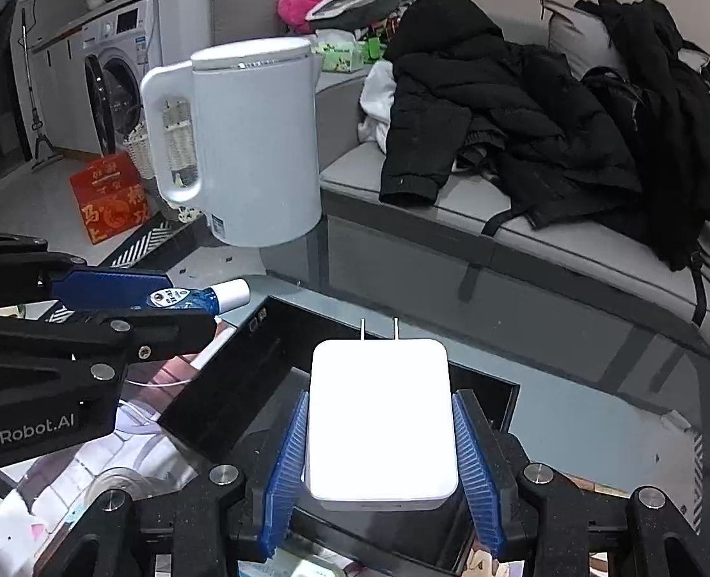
How far is the spot at column 626, row 332 from where the picture was taken? No need to be exact. 14in or so.
What's the camera's distance to the spot at column 311, row 450? No need to be exact. Around 4in.
Which is closer: the spot at column 160, row 419, the spot at column 299, row 327? The spot at column 160, row 419, it seems.
At what distance from the camera does the spot at column 513, row 298 appear? No need to be exact. About 15in.
Check which of the spot at column 481, row 325 and the spot at column 354, row 405 is farther from the camera. the spot at column 481, row 325
dist the spot at column 513, row 298 to the spot at column 160, row 419? No need to be exact. My estimate is 14in.
